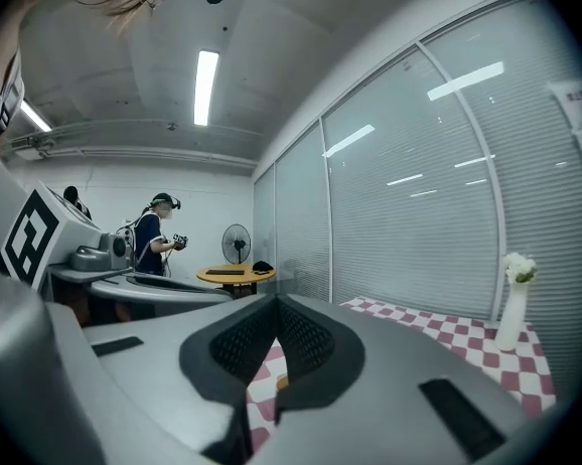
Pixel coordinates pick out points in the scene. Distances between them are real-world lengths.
Distance of the point at (399,239) relative to the point at (275,191)?
1.78 meters
Which sits in front relative to the camera, the point at (399,239) or the point at (297,277)?
The point at (399,239)
Quick one: depth of the point at (282,90)?
1.92 meters
How far does the point at (176,165) lie from the point of view of this shot?
2.48 meters
For this image, determine the depth of the point at (275,191).
2.20 meters
How far is it from the point at (176,165) over to the point at (297,277)?
3.18 meters
Which of the point at (239,255) or the point at (383,98) is the shorter distance from the camera?
The point at (383,98)
